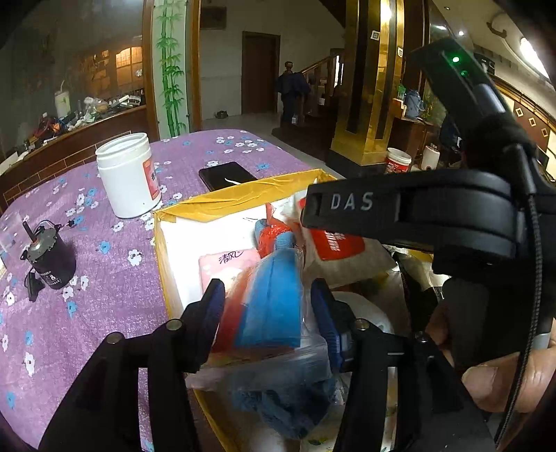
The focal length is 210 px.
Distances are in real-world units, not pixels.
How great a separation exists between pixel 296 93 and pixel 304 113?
40.6cm

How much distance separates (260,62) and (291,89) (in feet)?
6.10

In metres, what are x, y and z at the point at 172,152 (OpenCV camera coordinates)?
(-0.221, -0.175, 0.443)

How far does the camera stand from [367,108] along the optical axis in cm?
147.2

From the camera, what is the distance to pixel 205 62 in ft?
9.68

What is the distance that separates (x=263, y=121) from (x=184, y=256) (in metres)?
3.79

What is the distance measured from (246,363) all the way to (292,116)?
124.68 inches

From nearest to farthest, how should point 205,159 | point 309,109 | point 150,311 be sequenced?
1. point 150,311
2. point 205,159
3. point 309,109

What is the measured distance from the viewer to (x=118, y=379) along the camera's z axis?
0.04m

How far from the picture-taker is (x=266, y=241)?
191 millimetres

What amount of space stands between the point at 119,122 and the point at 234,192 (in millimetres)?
949

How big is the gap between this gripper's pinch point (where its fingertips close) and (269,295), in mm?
17

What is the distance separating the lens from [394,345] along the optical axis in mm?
64

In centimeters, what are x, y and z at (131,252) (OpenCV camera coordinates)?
(-15.4, 2.7, 20.8)

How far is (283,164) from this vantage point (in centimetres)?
39.5

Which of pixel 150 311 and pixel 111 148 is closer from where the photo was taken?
pixel 150 311

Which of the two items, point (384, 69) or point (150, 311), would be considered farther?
point (384, 69)

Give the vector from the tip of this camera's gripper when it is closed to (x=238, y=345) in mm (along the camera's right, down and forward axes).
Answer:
(-14, 23, -36)

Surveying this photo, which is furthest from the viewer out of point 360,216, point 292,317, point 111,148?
point 111,148

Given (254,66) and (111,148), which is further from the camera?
(254,66)

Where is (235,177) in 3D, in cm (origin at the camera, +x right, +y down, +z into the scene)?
(-5.1, -8.2, 33.7)

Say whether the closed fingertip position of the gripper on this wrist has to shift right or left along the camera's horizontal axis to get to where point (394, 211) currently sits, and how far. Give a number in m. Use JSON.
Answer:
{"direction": "right", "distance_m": 0.043}

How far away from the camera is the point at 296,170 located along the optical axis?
38.2cm

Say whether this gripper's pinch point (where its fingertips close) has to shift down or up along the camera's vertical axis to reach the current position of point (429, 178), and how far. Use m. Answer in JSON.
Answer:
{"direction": "up", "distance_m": 0.051}

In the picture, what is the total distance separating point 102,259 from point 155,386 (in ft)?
0.72

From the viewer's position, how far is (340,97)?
1.64 metres

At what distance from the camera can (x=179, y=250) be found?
207mm
